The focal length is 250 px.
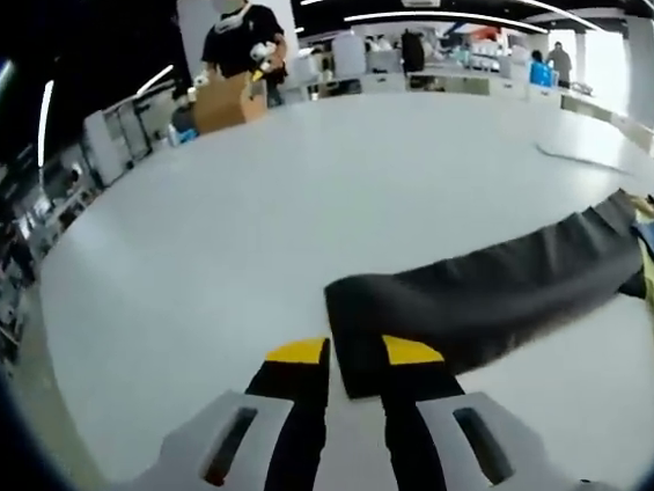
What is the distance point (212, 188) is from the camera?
1.396ft

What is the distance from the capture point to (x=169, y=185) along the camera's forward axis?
1.755ft

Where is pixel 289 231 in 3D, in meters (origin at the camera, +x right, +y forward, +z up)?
(-0.041, 0.269, 0.016)

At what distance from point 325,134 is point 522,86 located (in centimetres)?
221.7

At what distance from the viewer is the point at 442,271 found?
0.577ft

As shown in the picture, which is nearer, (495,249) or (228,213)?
(495,249)

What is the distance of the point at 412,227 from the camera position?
226mm

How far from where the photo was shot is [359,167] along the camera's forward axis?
342 millimetres

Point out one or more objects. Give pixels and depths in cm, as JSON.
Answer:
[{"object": "cardboard box", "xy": [228, 103], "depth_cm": 77.6}]

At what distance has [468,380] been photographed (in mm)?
123

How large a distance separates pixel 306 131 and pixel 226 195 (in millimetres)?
276

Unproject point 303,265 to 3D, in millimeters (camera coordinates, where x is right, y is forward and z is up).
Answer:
(-21, 225, -19)

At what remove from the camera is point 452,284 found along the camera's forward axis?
0.17 meters

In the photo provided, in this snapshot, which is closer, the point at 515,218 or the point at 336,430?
the point at 336,430

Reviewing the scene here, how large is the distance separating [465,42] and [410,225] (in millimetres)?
6543

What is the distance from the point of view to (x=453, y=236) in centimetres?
20.4

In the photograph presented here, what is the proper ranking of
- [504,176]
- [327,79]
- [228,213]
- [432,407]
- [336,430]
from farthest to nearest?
1. [327,79]
2. [228,213]
3. [504,176]
4. [336,430]
5. [432,407]

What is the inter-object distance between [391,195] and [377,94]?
0.77m
